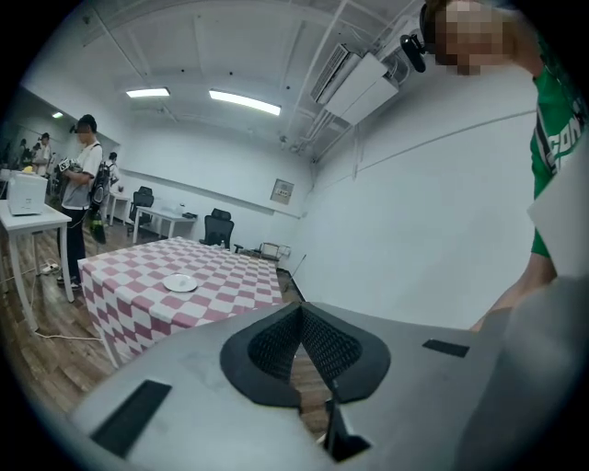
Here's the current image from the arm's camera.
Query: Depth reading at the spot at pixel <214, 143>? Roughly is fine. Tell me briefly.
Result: The distance between the lens and the spot at pixel <214, 143> is 2.6 meters.
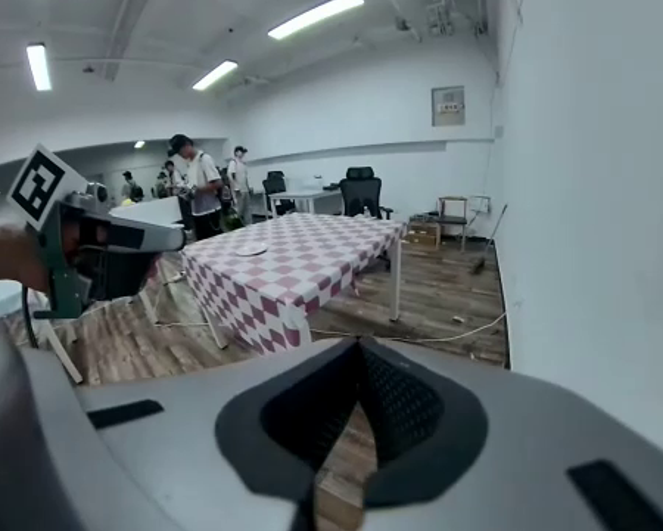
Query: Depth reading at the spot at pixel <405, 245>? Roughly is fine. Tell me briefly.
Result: The distance between the lens and the spot at pixel <405, 245> is 3.0 meters.
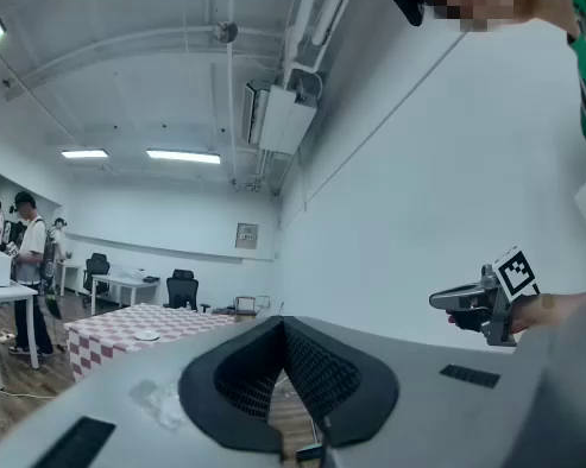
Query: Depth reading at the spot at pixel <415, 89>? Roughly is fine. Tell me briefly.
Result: The distance between the lens and the spot at pixel <415, 89> is 0.7 meters.
